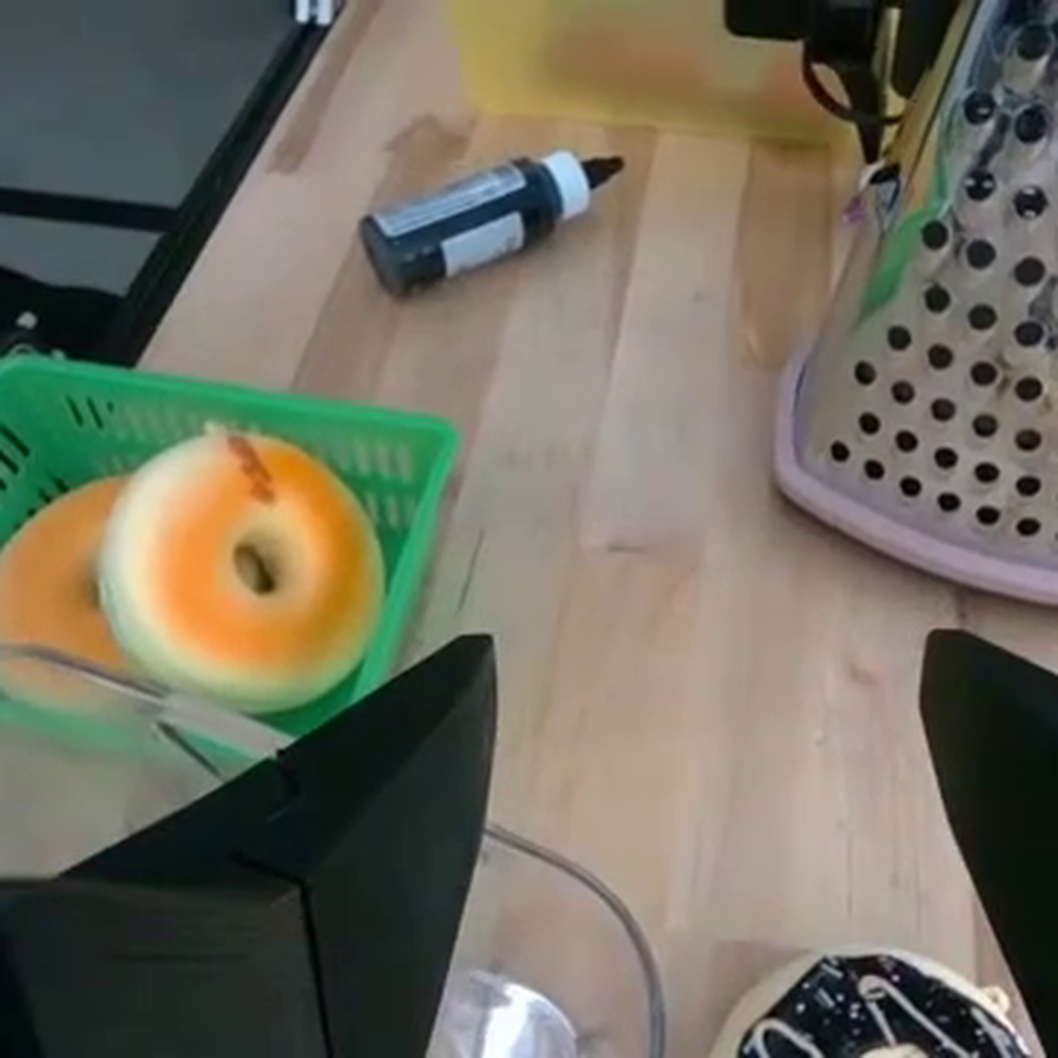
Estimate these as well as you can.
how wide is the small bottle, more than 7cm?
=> no
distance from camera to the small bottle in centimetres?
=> Looks like 39.2cm.
